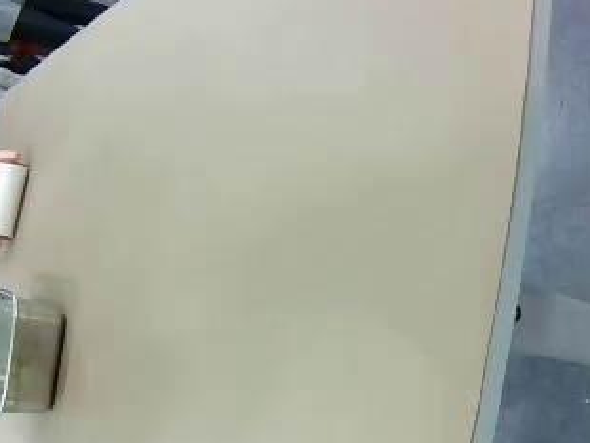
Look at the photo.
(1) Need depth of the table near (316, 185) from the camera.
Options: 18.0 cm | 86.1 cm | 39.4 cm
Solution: 39.4 cm
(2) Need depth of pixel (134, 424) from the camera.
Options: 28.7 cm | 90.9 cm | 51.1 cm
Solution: 51.1 cm
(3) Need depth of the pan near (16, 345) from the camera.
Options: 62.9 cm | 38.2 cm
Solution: 62.9 cm
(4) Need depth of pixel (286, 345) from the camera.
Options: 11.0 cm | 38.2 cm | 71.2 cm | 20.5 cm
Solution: 38.2 cm
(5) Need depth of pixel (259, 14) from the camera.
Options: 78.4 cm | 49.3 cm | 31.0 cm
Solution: 49.3 cm
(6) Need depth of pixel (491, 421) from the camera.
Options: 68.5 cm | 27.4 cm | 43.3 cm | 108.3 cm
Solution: 27.4 cm
